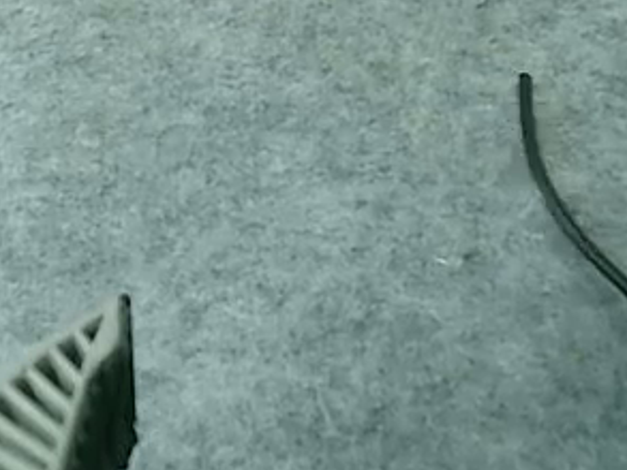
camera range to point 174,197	10.4in.
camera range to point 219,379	9.3in.
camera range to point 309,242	10.0in.
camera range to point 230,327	9.6in.
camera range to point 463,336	9.3in.
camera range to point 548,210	10.0in.
